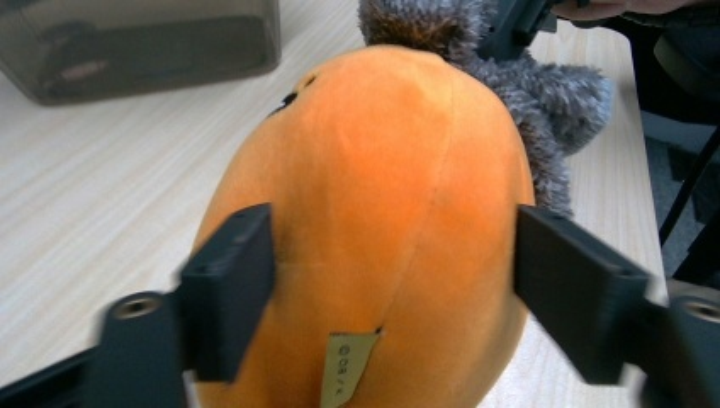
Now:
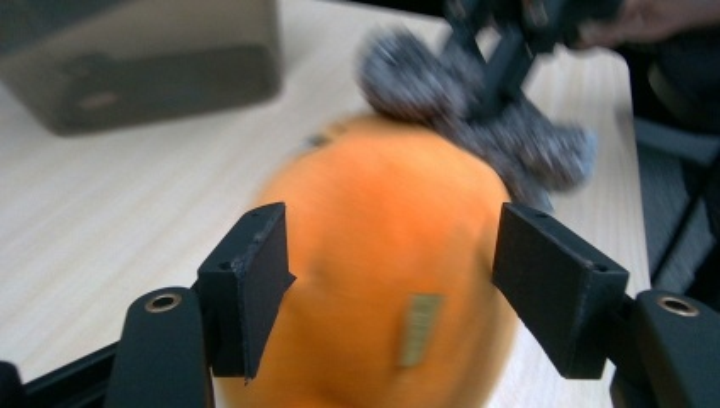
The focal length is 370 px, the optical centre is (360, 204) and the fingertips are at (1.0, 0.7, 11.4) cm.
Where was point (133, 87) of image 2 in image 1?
[122, 56]
